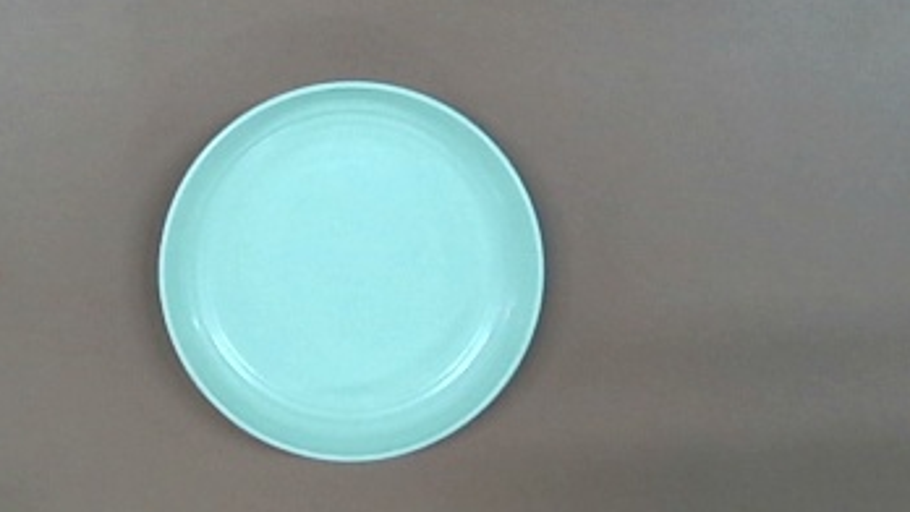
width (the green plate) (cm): 20.0
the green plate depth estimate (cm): 54.4
